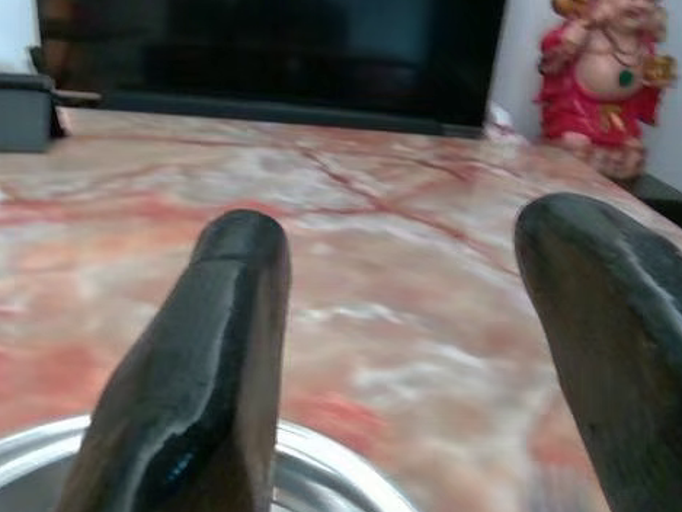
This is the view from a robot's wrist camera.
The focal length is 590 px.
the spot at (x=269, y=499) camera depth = 8.0cm.
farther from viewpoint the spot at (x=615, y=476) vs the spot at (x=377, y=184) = The spot at (x=377, y=184).
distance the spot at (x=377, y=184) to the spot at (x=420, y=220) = 10.7cm.
